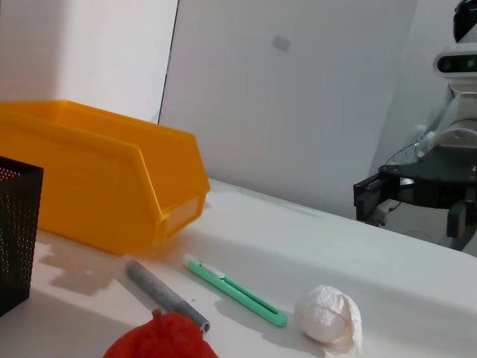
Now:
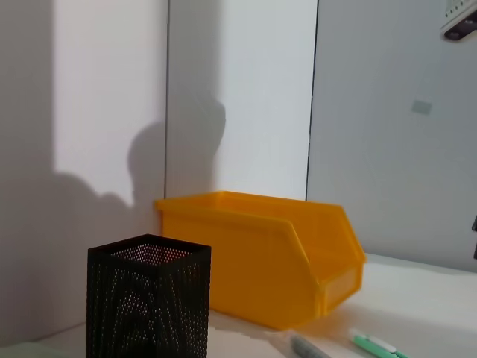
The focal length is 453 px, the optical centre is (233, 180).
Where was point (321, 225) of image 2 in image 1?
[171, 151]
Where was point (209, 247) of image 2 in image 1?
[42, 169]
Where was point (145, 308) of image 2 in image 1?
out of view
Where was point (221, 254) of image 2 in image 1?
[58, 174]
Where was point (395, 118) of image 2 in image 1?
[255, 51]
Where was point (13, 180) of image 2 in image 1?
out of view
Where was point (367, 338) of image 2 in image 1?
[200, 264]
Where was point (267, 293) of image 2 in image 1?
[107, 218]
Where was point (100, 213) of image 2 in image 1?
out of view
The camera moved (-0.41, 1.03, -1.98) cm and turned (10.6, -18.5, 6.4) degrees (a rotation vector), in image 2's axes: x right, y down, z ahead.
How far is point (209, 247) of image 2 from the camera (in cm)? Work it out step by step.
Match in image 1: (42, 169)
Lens distortion: small
Without the rotation = (42, 169) rotated by (-10.6, 18.5, -6.4) degrees = (201, 264)
Disparity in y = 264 − 247 = 17 px
Pixels from centre = 264 − 180 = 84 px
Depth = (focal length × move down − pixels from centre × move ahead) ÷ disparity = (453 × 1.03 − 84 × (-1.98)) ÷ 17 = (466.59 − (-166.32)) ÷ 17 = 632.91 ÷ 17 = 37.2 cm
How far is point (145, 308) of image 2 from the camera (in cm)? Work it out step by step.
Match in image 1: out of view, so can't triangulate
Depth ≈ 32.8 cm
